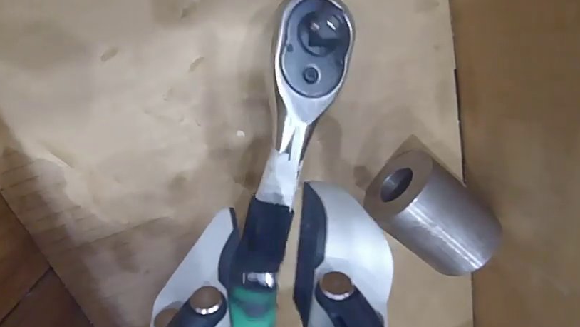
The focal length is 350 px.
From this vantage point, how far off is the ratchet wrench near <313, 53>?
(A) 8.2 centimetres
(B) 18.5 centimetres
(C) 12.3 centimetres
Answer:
C
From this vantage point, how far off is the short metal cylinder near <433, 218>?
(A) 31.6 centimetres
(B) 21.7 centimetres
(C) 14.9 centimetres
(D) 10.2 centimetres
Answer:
C
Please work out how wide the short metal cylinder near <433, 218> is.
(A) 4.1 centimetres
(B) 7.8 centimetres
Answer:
A
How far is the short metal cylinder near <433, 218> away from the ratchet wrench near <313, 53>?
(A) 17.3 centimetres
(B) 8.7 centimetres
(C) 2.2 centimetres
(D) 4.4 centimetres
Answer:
B
